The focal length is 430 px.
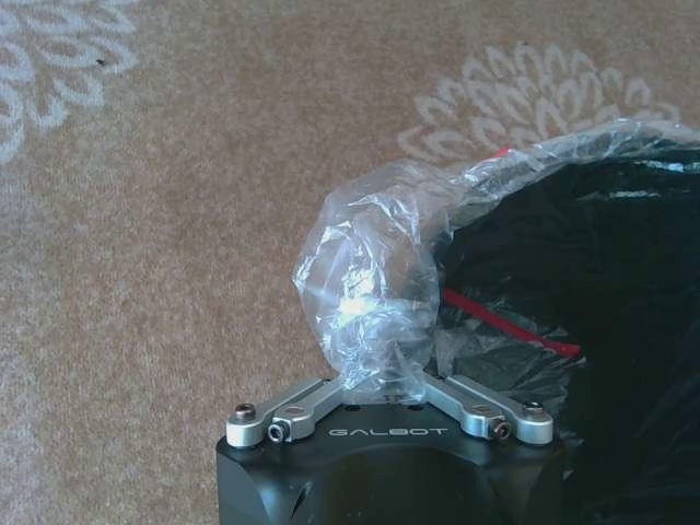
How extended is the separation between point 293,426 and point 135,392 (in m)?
0.301

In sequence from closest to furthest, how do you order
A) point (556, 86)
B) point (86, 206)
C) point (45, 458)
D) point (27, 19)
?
1. point (45, 458)
2. point (86, 206)
3. point (27, 19)
4. point (556, 86)

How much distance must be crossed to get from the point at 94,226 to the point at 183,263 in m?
0.090

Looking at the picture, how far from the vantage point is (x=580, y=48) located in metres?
0.591

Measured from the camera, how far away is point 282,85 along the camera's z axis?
0.489 m

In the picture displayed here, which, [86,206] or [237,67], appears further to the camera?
[237,67]

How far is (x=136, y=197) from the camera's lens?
424 mm

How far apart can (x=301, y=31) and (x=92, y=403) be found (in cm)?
45.7

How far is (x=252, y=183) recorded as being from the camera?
450mm

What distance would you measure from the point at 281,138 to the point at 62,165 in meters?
0.217

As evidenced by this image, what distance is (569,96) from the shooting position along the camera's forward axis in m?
0.563

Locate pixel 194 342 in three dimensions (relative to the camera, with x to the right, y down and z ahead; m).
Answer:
(-0.145, 0.069, 0.397)

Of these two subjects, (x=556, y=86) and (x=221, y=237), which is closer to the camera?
(x=221, y=237)

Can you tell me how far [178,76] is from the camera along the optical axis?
1.537ft

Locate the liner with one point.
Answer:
(373, 290)

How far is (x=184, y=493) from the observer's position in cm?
36.2

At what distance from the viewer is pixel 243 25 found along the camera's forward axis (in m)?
0.502

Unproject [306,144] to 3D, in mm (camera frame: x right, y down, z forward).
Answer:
(-49, -136, 474)
